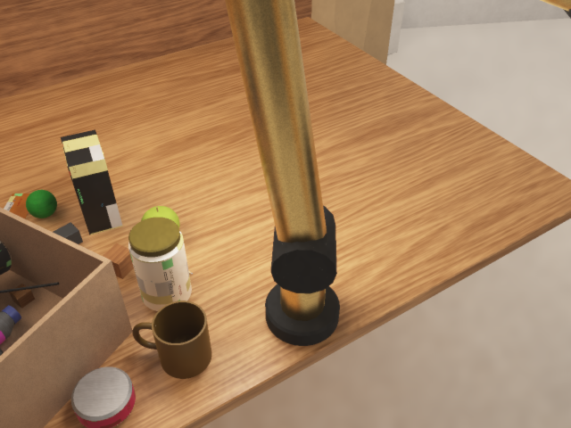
| camera depth of the cube near (22, 296) | 93.8cm |
| closer: the jar near (160, 262) or the spot at (152, 204) | the jar near (160, 262) |
| d(the spot at (486, 213), the cube near (22, 296)) | 87.7cm |
